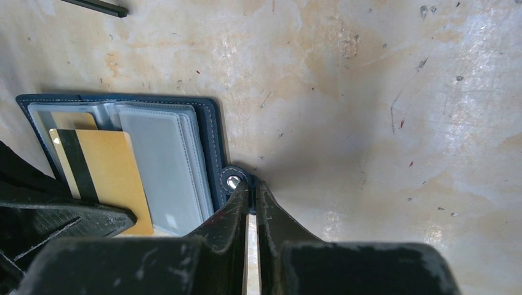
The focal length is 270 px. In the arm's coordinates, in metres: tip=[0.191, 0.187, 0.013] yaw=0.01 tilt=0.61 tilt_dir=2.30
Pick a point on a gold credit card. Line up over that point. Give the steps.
Gold credit card: pixel (95, 150)
Going straight down, the gripper lands at: (256, 183)
Gap right in the image: about -0.110 m
Gap up in the image: about 0.006 m
Image right, in the arm's axes = (cos(yaw), sin(yaw)) = (cos(0.01), sin(0.01)) = (1.000, 0.010)
Image up, in the arm's axes = (-sin(yaw), cos(yaw)) = (-0.010, 1.000)
Move = gap right * image right + gap up * image up = -0.110 * (1.000, 0.010) + 0.006 * (-0.010, 1.000) = (-0.110, 0.005) m
New position = tip + move = (0.191, 0.187) + (-0.110, 0.005) = (0.081, 0.192) m
Distance to move = sqrt((-0.110)^2 + 0.005^2) = 0.110 m
Lined up before moving (within 0.02 m)? 0.110 >= 0.02, so no
